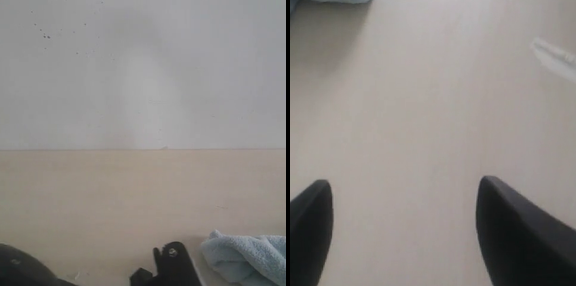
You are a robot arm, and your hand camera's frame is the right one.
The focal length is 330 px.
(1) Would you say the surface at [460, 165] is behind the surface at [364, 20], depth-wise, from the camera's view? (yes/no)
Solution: no
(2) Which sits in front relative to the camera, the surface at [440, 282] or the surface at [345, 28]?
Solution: surface at [440, 282]
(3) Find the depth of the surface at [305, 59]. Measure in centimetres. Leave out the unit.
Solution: 24.2
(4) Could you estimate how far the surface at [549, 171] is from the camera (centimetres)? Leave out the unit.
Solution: 22.7
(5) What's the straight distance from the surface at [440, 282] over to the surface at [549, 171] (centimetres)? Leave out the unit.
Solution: 9.9
